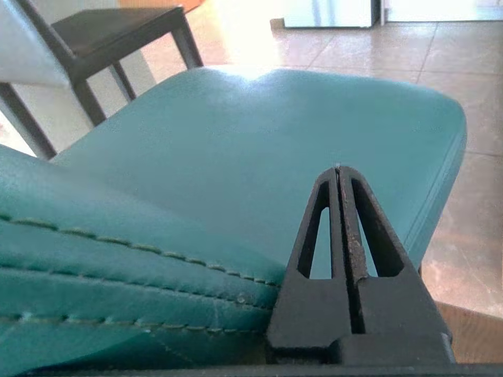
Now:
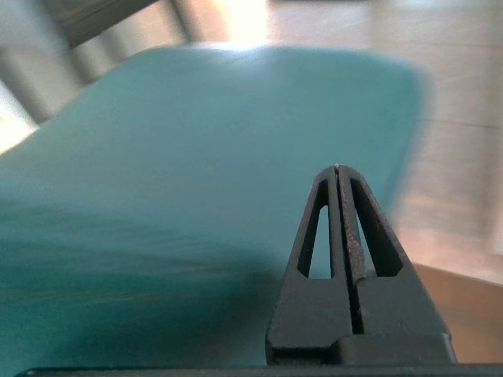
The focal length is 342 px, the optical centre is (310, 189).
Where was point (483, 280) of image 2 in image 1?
[495, 317]
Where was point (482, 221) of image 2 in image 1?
[491, 254]
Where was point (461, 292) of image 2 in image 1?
[472, 329]
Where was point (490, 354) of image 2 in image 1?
out of view
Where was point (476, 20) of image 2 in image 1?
[479, 49]
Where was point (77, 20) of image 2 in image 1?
[87, 53]
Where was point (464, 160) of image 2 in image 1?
[471, 189]
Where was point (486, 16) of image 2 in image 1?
[489, 45]
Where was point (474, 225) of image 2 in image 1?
[483, 257]
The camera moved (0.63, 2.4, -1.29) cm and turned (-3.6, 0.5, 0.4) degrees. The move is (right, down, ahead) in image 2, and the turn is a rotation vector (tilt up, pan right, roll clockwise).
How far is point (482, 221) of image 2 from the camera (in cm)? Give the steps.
Same point in image 1: (491, 254)
Lens distortion: small
Without the rotation = (491, 254) rotated by (3.6, -0.5, -0.4) degrees = (486, 230)
Shift in y = 230 − 221 = 9 px, too small to triangulate
Depth ≈ 91.8 cm
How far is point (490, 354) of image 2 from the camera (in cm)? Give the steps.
Same point in image 1: out of view, so can't triangulate
Depth ≈ 69.3 cm
